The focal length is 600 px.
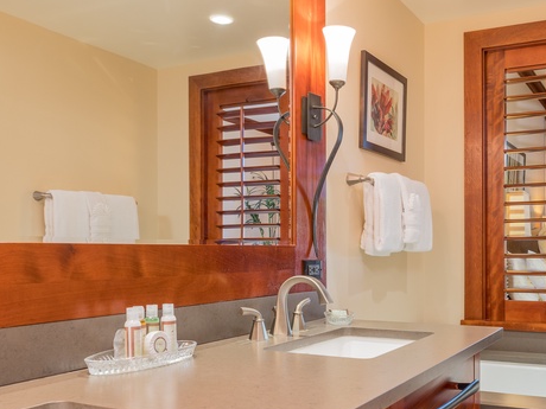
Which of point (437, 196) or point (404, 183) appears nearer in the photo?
point (404, 183)

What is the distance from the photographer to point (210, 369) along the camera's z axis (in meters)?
1.29

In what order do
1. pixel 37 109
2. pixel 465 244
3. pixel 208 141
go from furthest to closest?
pixel 465 244
pixel 208 141
pixel 37 109

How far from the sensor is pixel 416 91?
3173mm

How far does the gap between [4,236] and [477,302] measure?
245cm

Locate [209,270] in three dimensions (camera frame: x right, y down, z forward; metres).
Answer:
(-0.17, 0.19, 1.70)

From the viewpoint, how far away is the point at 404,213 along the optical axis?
2540 millimetres

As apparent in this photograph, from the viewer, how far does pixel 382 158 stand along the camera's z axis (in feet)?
9.03

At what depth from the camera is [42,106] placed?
1.33 metres

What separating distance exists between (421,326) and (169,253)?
2.85ft

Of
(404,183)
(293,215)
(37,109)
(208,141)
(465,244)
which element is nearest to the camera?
(37,109)

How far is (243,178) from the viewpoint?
1.87 m

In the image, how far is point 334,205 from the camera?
2.32 meters

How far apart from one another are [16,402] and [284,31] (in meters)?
1.43

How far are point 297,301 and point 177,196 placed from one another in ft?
2.08

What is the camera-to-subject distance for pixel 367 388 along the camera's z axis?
1.05 meters

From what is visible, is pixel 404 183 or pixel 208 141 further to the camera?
pixel 404 183

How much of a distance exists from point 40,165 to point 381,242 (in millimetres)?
1431

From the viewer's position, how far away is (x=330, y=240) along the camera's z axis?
2.30 m

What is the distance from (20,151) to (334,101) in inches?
51.0

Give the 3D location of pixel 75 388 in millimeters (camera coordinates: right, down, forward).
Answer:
(-345, 332, 1122)

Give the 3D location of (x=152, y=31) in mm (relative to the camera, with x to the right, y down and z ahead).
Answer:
(-288, -429, 1610)

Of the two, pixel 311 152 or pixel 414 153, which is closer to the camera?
pixel 311 152
